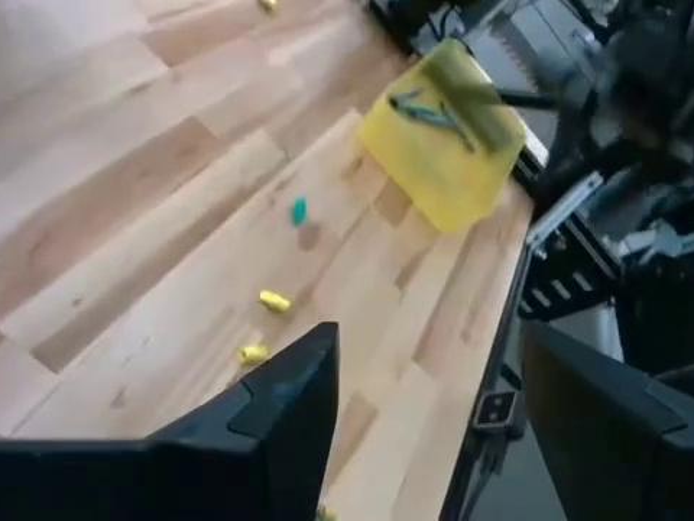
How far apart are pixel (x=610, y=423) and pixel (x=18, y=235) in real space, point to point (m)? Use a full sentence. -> From pixel (x=610, y=423) to pixel (x=18, y=235) it is 0.361 m.
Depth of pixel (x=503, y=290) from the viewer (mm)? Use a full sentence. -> Measured from the camera, pixel (x=503, y=290) is 620 mm away.
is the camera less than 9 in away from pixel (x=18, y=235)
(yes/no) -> no
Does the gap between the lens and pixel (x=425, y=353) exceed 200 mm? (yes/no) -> yes
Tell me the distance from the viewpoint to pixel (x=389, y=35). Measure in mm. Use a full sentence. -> In this image, the depth of pixel (x=389, y=35) is roughly 703 mm.
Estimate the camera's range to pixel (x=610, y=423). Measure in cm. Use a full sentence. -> The depth of pixel (x=610, y=423) is 6.6 cm.
